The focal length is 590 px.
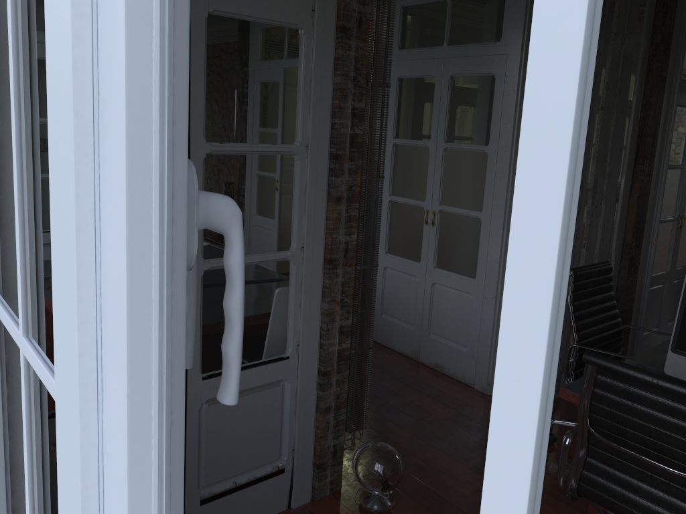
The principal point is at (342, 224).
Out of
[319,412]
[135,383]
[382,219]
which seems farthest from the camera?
[382,219]

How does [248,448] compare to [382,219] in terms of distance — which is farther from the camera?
[382,219]

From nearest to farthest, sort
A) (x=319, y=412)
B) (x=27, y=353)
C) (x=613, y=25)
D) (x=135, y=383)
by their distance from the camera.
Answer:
(x=135, y=383) < (x=27, y=353) < (x=319, y=412) < (x=613, y=25)

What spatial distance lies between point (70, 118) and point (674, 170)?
493cm

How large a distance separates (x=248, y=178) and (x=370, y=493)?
5.17 ft

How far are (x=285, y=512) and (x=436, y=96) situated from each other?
2.76 metres

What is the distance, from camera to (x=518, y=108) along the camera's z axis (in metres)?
3.59

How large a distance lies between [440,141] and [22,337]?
11.7ft

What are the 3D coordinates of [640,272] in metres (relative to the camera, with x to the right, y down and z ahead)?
(2.15, 0.35, 4.29)

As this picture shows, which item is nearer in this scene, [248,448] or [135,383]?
[135,383]

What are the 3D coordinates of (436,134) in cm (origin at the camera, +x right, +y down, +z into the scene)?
(65, -62, 411)

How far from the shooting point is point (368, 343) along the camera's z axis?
2725 millimetres

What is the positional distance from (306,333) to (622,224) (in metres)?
2.63

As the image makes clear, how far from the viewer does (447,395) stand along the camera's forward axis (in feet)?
12.7

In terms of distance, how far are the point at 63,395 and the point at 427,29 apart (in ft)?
13.3

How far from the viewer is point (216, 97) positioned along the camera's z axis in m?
2.12

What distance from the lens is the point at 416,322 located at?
14.4ft

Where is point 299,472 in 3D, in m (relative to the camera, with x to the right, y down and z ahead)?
(-0.19, 1.11, 2.64)

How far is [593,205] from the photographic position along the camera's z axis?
378 centimetres

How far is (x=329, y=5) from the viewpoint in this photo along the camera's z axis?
233 centimetres

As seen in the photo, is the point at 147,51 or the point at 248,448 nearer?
the point at 147,51

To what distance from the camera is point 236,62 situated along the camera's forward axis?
2.14 m

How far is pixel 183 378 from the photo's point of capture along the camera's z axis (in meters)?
0.42
